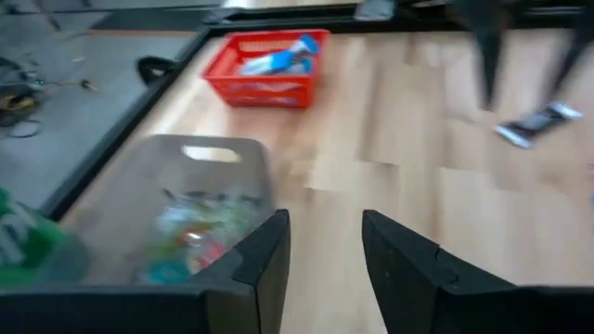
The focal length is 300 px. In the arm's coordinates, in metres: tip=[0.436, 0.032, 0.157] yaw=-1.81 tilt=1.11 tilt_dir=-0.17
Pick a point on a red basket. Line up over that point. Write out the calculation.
Red basket: pixel (246, 91)
Spot straight below the gripper: below the image
Gap right in the image: about -0.098 m
Gap up in the image: about 0.286 m
Image right, in the arm's axes = (cos(yaw), sin(yaw)) = (cos(-1.81), sin(-1.81)) = (-0.237, -0.972)
Image up, in the arm's axes = (-sin(yaw), cos(yaw)) = (0.972, -0.237)
Move = gap right * image right + gap up * image up = -0.098 * (-0.237, -0.972) + 0.286 * (0.972, -0.237) = (0.301, 0.027) m
Goal = tip + move = (0.436, 0.032) + (0.301, 0.027) = (0.737, 0.059) m
Distance to move = sqrt(0.301^2 + 0.027^2) = 0.302 m
Lined up already (within 0.02 m)? 0.302 >= 0.02, so no
